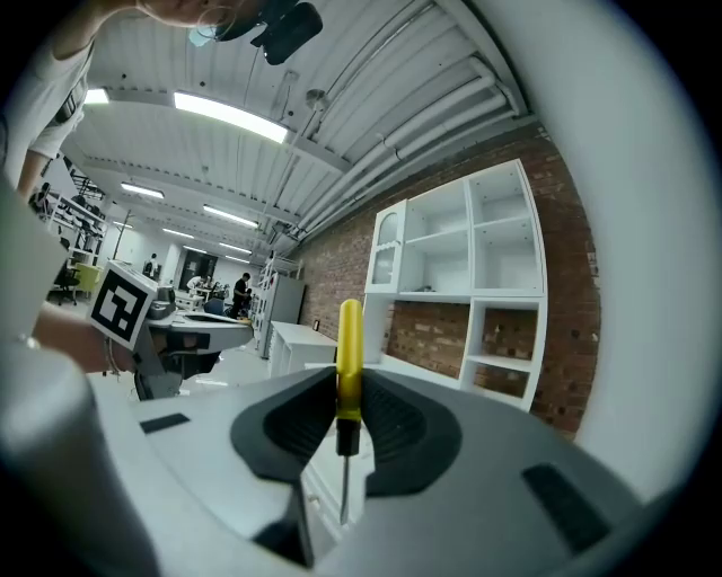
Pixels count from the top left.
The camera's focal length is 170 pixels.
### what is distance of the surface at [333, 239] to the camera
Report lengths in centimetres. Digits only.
264.7

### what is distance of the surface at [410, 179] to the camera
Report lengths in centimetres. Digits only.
155.7

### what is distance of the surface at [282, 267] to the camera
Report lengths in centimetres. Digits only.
344.6

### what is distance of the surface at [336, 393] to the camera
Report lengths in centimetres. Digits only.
10.1

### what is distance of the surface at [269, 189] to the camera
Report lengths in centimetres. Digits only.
252.8

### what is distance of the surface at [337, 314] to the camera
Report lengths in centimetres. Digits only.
206.2

